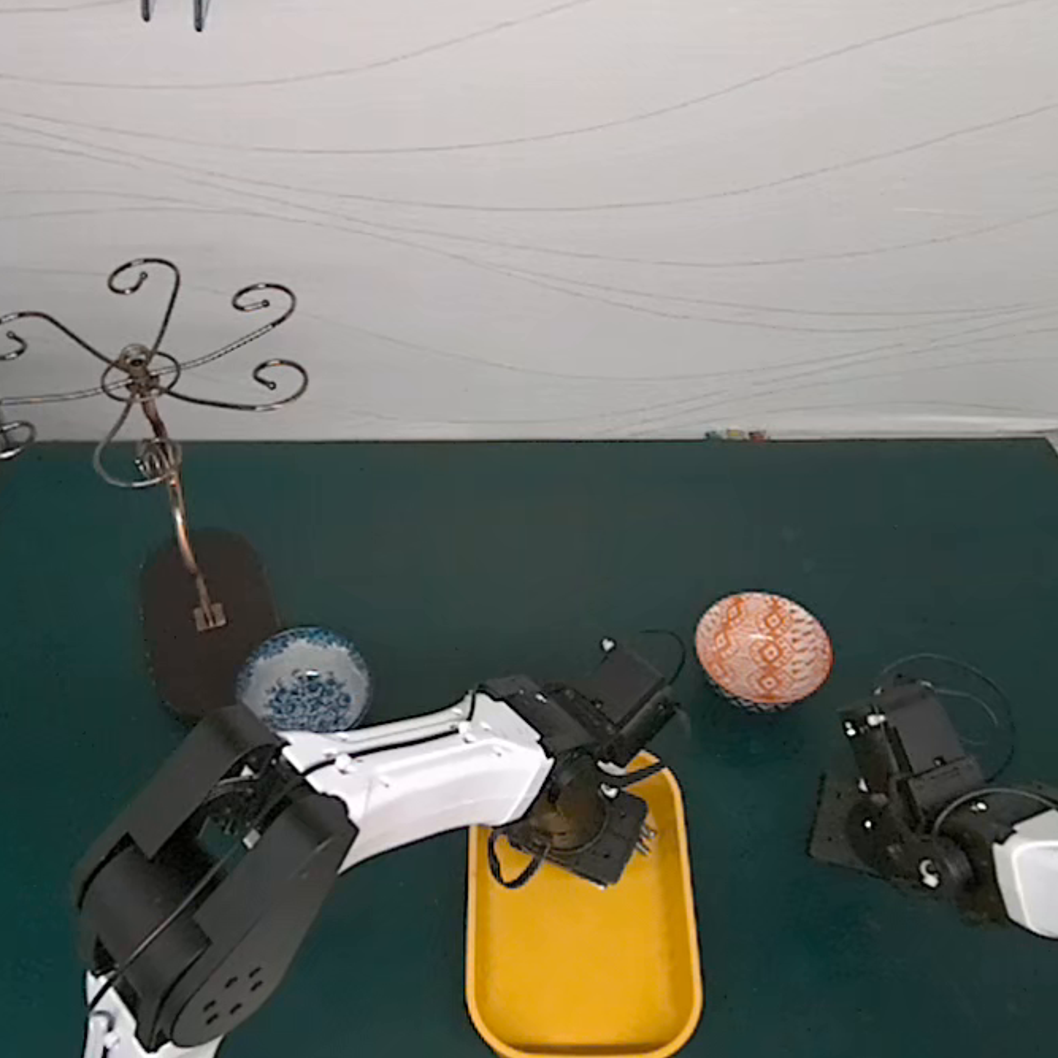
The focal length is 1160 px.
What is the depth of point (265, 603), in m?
1.077
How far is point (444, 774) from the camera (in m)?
0.596
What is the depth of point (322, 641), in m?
1.013
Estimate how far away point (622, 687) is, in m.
0.765
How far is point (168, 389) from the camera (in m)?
0.829
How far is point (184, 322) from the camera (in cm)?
87.6
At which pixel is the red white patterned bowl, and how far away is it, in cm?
(763, 647), 105.9 cm
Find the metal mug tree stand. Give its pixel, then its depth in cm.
(145, 379), 83.9 cm
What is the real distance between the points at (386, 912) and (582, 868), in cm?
27.2
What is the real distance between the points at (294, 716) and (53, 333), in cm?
37.4
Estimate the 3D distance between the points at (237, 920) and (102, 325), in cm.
52.8
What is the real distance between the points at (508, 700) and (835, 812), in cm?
29.8
